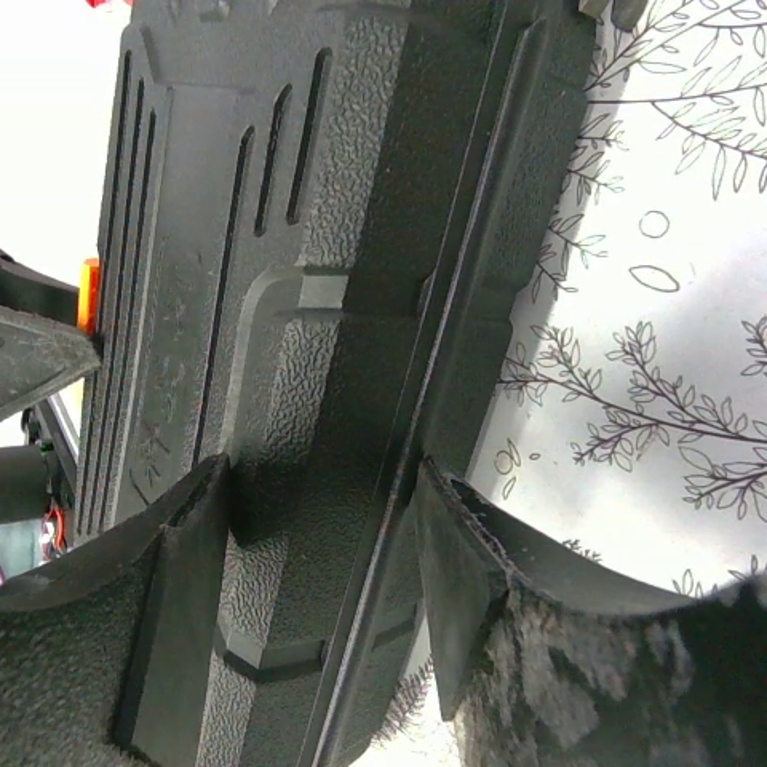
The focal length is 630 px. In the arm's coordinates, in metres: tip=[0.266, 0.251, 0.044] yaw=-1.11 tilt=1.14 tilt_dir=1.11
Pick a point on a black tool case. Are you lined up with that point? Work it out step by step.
Black tool case: at (334, 174)
Spot straight below the gripper: (456, 450)
Error right in the picture ≈ 0.028 m (measured parallel to the ground, though from here the point appears left of the landing spot)
Error up in the picture ≈ 0.060 m
Picture right, in the arm's axes = (cos(yaw), sin(yaw)) = (cos(-1.11), sin(-1.11)) = (0.445, -0.896)
Picture up, in the arm's axes = (-sin(yaw), cos(yaw)) = (0.896, 0.445)
Move = error right × picture right + error up × picture up = 0.028 × (0.445, -0.896) + 0.060 × (0.896, 0.445) = (0.066, 0.002) m
Target = tip + move = (0.266, 0.251) + (0.066, 0.002) = (0.332, 0.253) m
Distance to move = √(0.066² + 0.002²) = 0.066 m
Lined up (within 0.02 m)? 0.066 ≥ 0.02, so no
